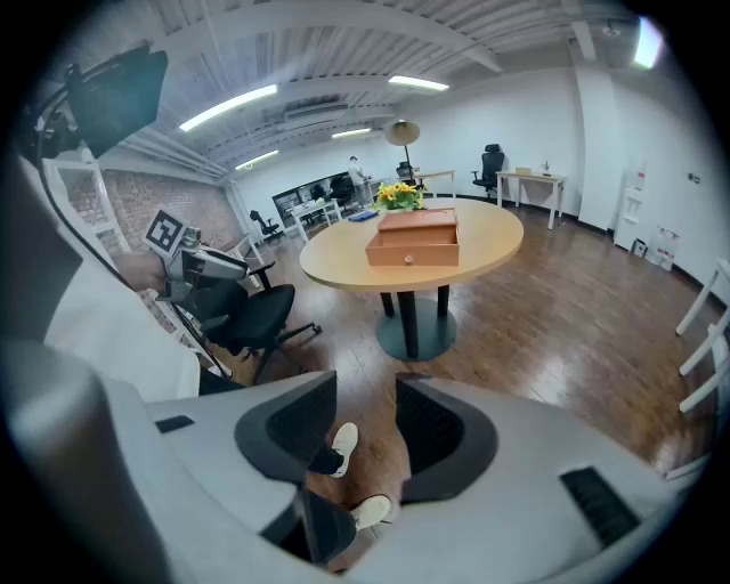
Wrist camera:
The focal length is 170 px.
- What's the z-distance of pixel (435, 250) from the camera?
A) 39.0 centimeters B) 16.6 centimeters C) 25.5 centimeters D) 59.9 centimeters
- A
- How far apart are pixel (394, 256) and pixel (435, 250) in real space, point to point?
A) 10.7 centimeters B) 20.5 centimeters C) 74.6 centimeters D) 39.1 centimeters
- A
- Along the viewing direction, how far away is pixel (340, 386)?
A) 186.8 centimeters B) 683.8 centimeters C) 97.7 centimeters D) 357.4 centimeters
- C
